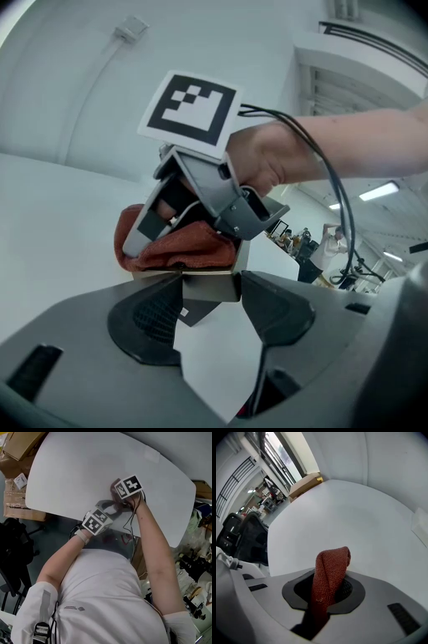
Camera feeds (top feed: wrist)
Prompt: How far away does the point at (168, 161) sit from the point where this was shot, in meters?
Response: The camera is 0.098 m from the point at (168, 161).

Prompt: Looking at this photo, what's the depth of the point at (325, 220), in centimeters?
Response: 419.6 cm from the camera.

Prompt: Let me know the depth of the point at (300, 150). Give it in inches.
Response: Looks like 4.4 in.

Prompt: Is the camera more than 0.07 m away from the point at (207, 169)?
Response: yes

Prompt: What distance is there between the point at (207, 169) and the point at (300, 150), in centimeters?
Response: Best guess: 10.3 cm.

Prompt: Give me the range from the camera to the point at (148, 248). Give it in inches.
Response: Roughly 4.8 in.

